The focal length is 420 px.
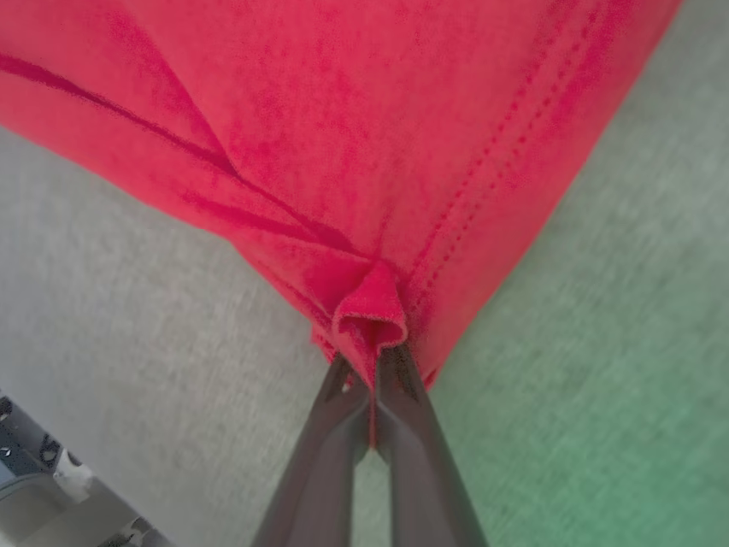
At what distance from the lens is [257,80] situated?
0.295 feet

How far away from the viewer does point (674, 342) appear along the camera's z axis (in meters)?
0.08

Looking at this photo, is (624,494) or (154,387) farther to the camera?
(154,387)

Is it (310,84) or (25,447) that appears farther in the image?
(25,447)

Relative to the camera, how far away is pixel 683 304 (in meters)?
0.07

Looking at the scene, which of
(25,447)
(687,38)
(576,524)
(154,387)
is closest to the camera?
(687,38)

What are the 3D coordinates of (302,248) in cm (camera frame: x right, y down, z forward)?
(-1.4, -0.6, 9.3)

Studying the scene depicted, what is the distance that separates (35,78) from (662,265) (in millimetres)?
152

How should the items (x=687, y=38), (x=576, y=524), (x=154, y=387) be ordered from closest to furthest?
(x=687, y=38)
(x=576, y=524)
(x=154, y=387)

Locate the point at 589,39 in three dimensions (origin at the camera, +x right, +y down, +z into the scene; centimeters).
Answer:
(3.9, -4.0, 7.1)

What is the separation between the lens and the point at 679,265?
2.93 inches

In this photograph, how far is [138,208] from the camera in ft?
0.34

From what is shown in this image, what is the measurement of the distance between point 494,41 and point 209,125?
6.4cm

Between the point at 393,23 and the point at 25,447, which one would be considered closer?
the point at 393,23

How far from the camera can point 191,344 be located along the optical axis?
0.11 meters

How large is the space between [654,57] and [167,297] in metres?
0.12

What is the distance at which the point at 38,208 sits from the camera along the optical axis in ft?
0.38

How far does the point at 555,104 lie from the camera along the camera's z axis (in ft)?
0.24

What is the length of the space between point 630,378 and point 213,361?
0.09 metres

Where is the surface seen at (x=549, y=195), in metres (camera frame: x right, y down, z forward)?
(0.034, -0.015, 0.078)

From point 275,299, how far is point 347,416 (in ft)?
0.12

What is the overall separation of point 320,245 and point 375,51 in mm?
41

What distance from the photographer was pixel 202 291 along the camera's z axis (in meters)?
0.10
